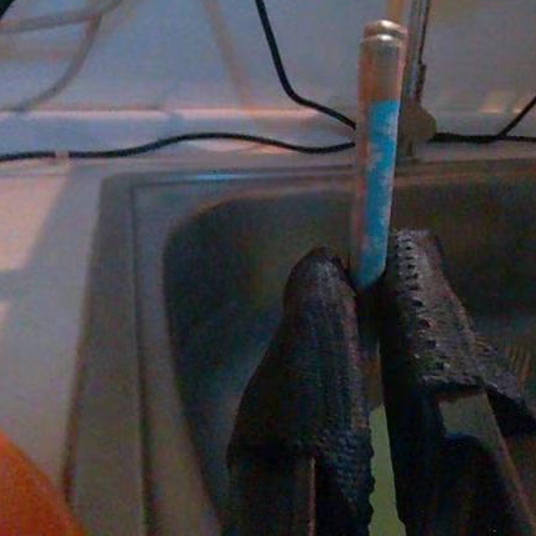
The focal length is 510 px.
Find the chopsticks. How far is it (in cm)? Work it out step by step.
Position in the image: (374, 149)
Opposite edges: (364, 288), (384, 20)
Size in the image = √((384 − 364)² + (288 − 20)²) = 269 px
Actual size ≈ 4.4 cm
Depth = focal length × actual size ÷ size in the image = 510 × 4.4 ÷ 269 = 8.3 cm
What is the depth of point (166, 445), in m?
0.153
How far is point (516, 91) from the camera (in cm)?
54.3
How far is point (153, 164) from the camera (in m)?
0.397
